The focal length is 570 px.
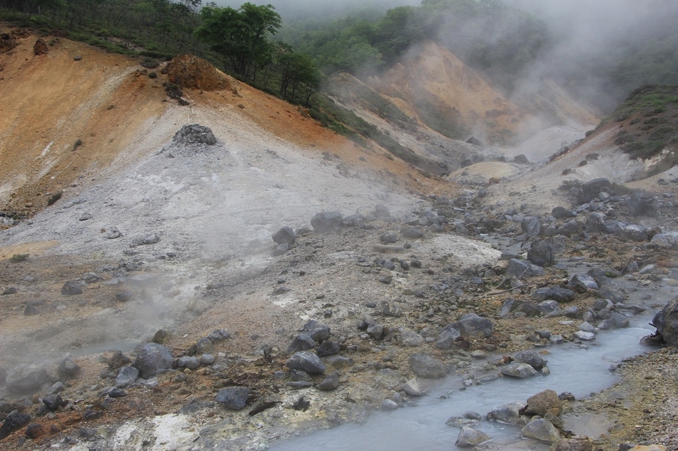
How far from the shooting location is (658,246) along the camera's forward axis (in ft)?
54.6

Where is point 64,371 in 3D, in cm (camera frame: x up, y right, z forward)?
(-263, -495, 1031)

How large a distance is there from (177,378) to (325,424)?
3.02 metres

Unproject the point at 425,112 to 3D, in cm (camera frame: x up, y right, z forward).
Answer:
(1275, 975, 6468)

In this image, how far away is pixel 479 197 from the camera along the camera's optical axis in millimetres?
29175

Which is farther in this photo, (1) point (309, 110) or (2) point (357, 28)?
(2) point (357, 28)

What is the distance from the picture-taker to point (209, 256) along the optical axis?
1734 cm

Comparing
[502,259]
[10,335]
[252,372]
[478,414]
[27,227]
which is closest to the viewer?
[478,414]

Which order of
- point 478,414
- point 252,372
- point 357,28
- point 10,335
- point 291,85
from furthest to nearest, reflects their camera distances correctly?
point 357,28 → point 291,85 → point 10,335 → point 252,372 → point 478,414

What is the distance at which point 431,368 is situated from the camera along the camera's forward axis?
32.1ft

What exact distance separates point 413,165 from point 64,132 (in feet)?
70.3

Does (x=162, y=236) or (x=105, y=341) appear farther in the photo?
(x=162, y=236)

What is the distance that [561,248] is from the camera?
1771 cm

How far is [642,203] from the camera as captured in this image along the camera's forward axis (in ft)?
69.4

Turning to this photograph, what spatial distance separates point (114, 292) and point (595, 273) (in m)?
12.4

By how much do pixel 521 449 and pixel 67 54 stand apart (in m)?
35.4

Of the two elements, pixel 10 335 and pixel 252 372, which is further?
pixel 10 335

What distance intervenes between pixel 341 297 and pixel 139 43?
3381 centimetres

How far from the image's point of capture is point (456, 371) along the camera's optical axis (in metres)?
10.0

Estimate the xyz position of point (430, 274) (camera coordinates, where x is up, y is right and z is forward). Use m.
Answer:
(-1.28, 2.39, 14.94)

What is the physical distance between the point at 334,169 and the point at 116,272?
45.5ft

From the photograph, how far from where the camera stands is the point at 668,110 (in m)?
35.2

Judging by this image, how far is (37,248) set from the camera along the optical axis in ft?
60.9
